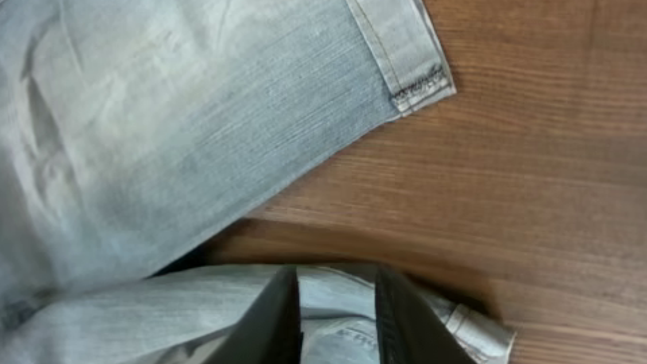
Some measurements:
In gripper-forward terms, how far away is the denim seen at (194, 39) from the tips?
Options: 7.8 inches | 5.3 inches | 3.6 inches | 11.5 inches
7.8 inches
The denim seen at (194, 39) — how much sideways and how much up or down to line up?
Options: left by 3.8 inches, up by 0.3 inches | right by 3.8 inches, up by 0.3 inches
left by 3.8 inches, up by 0.3 inches
